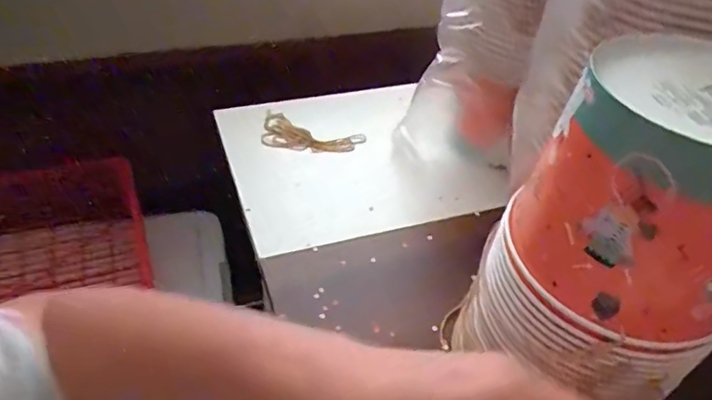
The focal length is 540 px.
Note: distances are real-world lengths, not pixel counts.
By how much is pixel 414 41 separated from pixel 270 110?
0.775ft

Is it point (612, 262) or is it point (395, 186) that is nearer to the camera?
point (612, 262)

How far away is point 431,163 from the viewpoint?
0.69 meters

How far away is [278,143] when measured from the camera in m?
0.69

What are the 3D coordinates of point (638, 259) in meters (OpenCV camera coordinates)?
(0.159, 0.033, 0.305)

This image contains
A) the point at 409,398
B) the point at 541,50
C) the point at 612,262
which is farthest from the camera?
the point at 541,50

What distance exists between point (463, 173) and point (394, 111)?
0.596 feet

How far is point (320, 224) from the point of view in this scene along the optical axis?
2.285 ft

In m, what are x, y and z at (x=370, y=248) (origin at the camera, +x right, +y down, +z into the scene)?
(0.016, 0.051, 0.571)

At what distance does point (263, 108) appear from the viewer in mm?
732

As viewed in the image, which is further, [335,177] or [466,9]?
[335,177]

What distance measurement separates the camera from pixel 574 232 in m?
0.33

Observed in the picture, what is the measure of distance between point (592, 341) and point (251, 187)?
0.46 meters

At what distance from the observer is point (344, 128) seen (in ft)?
2.61

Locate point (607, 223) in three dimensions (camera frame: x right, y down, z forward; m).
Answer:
(0.143, 0.013, 0.308)

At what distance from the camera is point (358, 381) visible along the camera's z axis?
8.45 inches

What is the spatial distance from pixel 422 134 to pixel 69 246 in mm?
428

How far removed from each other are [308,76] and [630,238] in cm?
54.7

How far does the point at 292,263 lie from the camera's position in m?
0.56

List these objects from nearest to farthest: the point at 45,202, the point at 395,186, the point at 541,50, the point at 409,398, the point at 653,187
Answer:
1. the point at 409,398
2. the point at 653,187
3. the point at 541,50
4. the point at 45,202
5. the point at 395,186

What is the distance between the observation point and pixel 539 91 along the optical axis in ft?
1.69

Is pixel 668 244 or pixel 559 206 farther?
pixel 559 206
